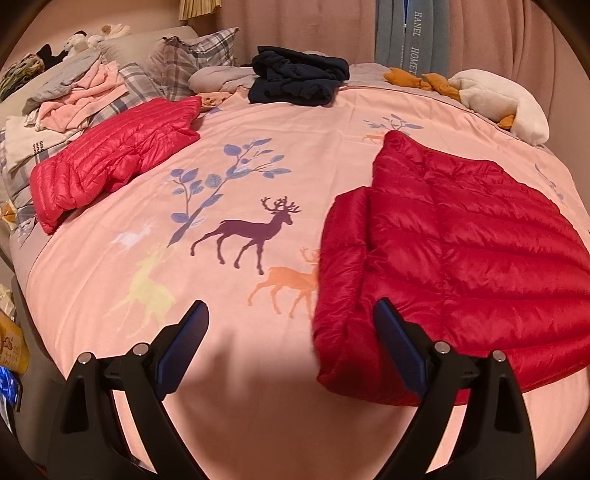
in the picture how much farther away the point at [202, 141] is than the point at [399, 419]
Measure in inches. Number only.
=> 13
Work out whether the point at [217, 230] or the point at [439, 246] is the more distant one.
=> point at [217, 230]
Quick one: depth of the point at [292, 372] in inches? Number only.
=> 5
